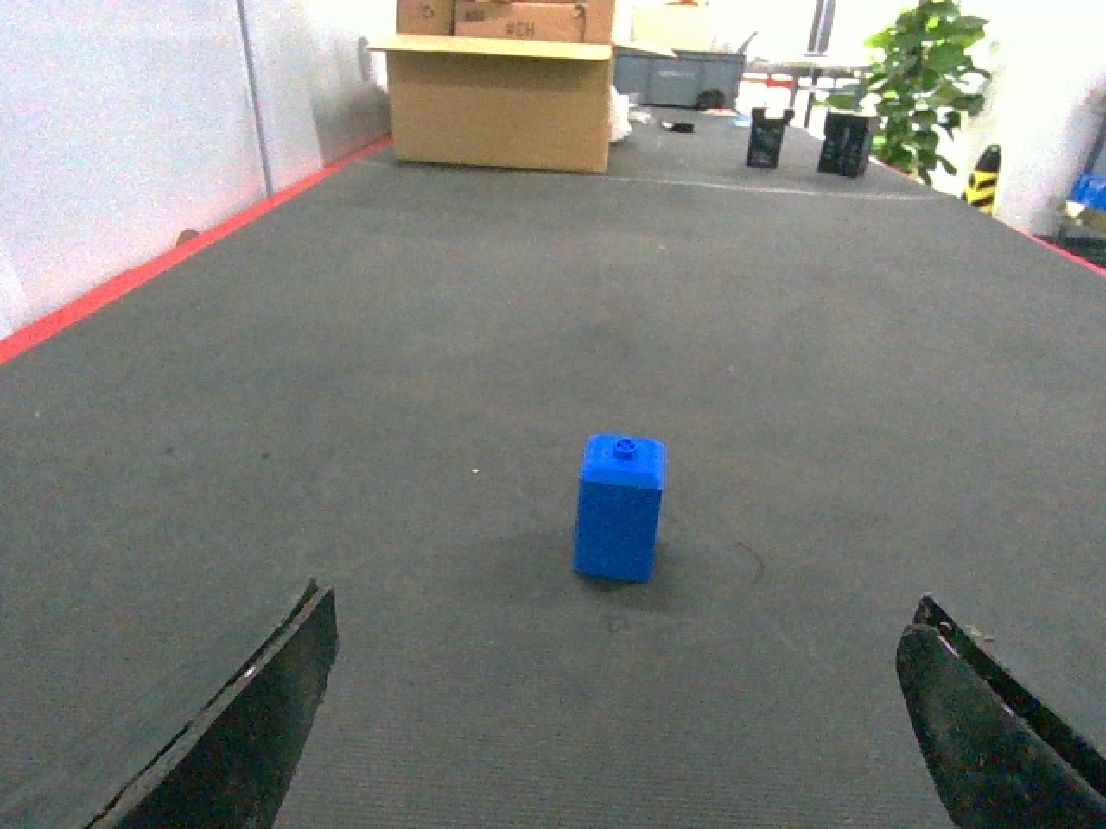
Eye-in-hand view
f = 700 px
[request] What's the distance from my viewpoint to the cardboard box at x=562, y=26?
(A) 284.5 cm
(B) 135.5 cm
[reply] (B) 135.5 cm
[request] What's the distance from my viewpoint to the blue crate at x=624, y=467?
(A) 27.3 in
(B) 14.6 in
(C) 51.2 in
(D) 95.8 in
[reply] (B) 14.6 in
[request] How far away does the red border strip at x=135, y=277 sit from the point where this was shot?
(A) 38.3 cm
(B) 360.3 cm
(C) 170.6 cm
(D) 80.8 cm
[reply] (D) 80.8 cm
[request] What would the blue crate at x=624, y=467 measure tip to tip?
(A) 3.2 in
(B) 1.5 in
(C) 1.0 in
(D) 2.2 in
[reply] (A) 3.2 in
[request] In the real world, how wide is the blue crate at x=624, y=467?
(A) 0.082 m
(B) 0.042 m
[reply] (B) 0.042 m
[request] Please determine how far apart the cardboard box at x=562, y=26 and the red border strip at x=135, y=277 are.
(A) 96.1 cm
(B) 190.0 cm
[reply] (A) 96.1 cm
